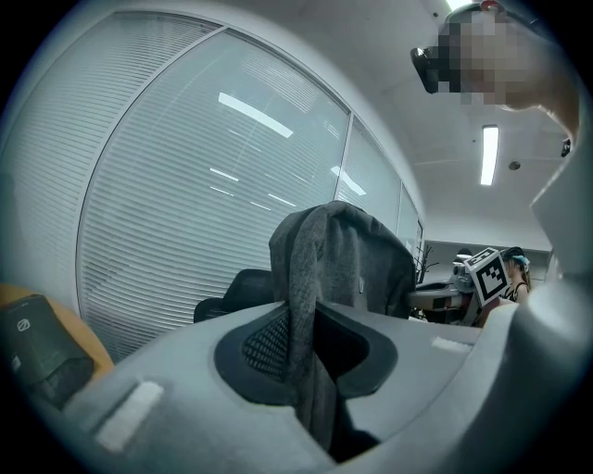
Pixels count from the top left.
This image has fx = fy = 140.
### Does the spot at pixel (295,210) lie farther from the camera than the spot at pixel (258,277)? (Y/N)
Y

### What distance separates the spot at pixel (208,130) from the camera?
41.4 centimeters

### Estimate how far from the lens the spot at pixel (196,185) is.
42.2 centimeters

